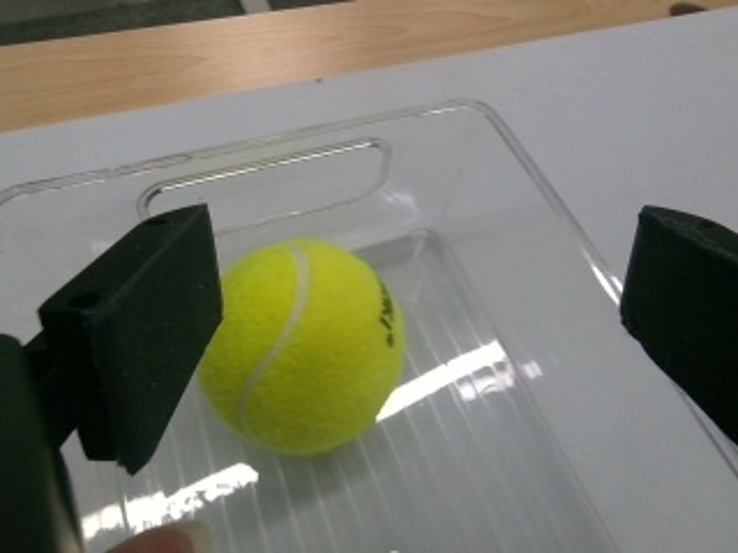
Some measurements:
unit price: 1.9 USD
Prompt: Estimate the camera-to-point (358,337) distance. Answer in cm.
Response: 14.2 centimetres.

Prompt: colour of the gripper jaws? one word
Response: Black

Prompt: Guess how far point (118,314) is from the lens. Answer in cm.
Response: 6.8 centimetres.

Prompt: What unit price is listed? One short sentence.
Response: The unit price is 1.9 USD.

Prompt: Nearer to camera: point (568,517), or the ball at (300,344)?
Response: The ball at (300,344).

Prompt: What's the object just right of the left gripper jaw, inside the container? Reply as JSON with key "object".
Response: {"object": "tennis ball"}

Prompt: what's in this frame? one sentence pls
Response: A yellow tennis ball sits in a clear plastic container on a pale surface, with two dark gripper jaws at the sides and a fingertip at the bottom edge.

